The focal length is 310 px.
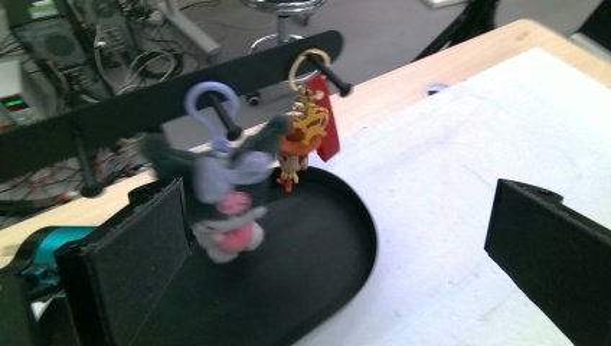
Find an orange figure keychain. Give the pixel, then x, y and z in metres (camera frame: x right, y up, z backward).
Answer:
[300, 142], at (-0.004, 0.022, -0.220)

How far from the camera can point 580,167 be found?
0.396 meters

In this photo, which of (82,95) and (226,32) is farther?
(226,32)

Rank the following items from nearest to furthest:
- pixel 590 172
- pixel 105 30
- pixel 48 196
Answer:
pixel 590 172
pixel 48 196
pixel 105 30

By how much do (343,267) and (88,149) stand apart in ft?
0.759

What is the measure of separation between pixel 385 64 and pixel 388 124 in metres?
1.220

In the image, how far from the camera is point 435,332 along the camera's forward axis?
0.908 feet

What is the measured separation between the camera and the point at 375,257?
28.6 centimetres

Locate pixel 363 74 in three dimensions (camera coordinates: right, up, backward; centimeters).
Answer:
(27.1, 46.2, -146.0)

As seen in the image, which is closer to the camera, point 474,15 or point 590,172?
point 590,172

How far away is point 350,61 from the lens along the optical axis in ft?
4.943

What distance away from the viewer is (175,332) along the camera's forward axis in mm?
262

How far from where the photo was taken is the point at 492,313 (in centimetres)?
28.9

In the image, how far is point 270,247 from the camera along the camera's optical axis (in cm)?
30.9

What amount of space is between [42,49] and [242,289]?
1.206 m

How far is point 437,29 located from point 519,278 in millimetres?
1936

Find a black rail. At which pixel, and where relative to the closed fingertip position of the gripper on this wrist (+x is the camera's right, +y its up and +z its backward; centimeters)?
[216, 80], offset (-5.7, 5.8, -5.5)

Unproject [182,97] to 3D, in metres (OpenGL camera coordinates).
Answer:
(-0.065, 0.040, -0.165)

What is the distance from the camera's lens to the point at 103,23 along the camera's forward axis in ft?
3.957
